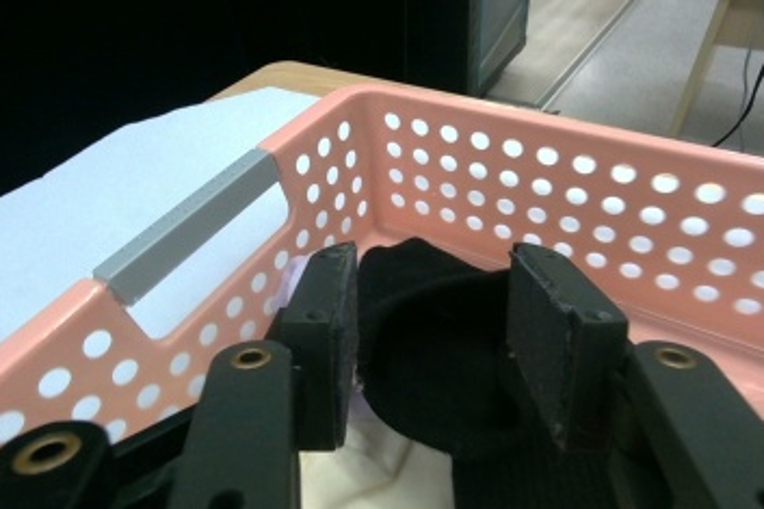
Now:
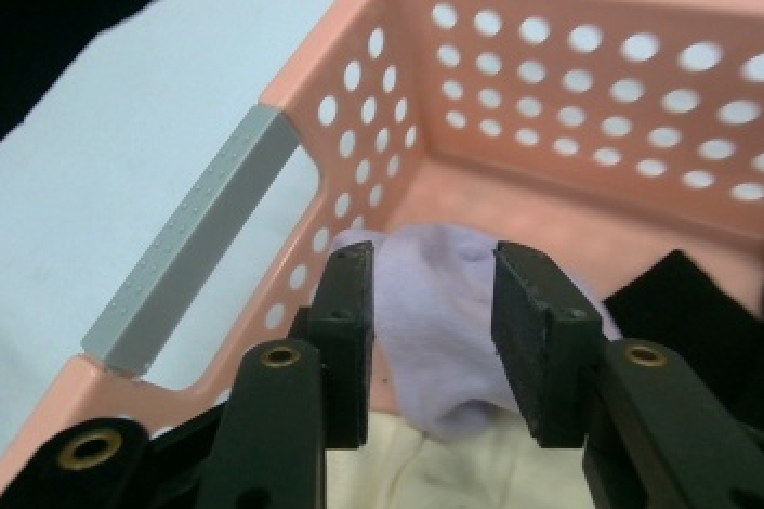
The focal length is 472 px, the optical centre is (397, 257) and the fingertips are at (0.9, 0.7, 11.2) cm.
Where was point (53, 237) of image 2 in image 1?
[45, 261]
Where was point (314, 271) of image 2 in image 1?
[273, 282]
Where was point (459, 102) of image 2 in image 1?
[401, 186]
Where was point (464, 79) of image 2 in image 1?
[404, 167]
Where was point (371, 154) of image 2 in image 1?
[330, 208]
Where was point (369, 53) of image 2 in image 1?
[338, 135]
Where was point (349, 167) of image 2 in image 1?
[312, 212]
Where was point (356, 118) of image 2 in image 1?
[323, 176]
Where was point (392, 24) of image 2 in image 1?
[356, 123]
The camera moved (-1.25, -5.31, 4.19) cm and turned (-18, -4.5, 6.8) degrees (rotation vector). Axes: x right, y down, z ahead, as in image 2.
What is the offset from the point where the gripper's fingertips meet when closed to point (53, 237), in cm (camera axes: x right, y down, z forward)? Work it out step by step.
In image 1: (45, 261)
Lens distortion: small
Without the rotation = (45, 261) rotated by (18, 4.5, -6.8) degrees = (84, 152)
Disparity in y = 152 - 237 = -85 px
Pixels from centre = 152 - 257 = -105 px
Depth = (focal length * move down - pixels from centre * move ahead) / disparity = (472 * (-5.31) - (-105) * 4.19) / (-85) = (-2506.32 - (-439.95)) / (-85) = -2066.37 / (-85) = 24.3 cm
Right of the camera ~ -17.9 cm
Down from the camera ~ -1.0 cm
From the fingertips = (right, down, depth) - fingertips = (-17.9, -1.0, 24.3) - (0.9, 0.7, 11.2) = (-18.8, -1.7, 13.1) cm
Would the fingertips close on that exact spot? no
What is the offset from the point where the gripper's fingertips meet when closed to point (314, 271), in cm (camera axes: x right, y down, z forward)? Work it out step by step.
In image 1: (273, 282)
Lens distortion: small
Without the rotation = (273, 282) rotated by (18, 4.5, -6.8) degrees = (304, 145)
Disparity in y = 145 - 271 = -126 px
Pixels from centre = 145 - 257 = -112 px
Depth = (focal length * move down - pixels from centre * move ahead) / disparity = (472 * (-5.31) - (-112) * 4.19) / (-126) = (-2506.32 - (-469.28)) / (-126) = -2037.04 / (-126) = 16.2 cm
Right of the camera = (x - centre x) * depth / focal length = (314 - 397) * 16.2 / 472 = -2.8 cm
Down from the camera = (y - centre y) * depth / focal length = (271 - 257) * 16.2 / 472 = 0.5 cm
From the fingertips = (right, down, depth) - fingertips = (-2.8, 0.5, 16.2) - (0.9, 0.7, 11.2) = (-3.7, -0.2, 5.0) cm
Would the fingertips close on that exact spot? no
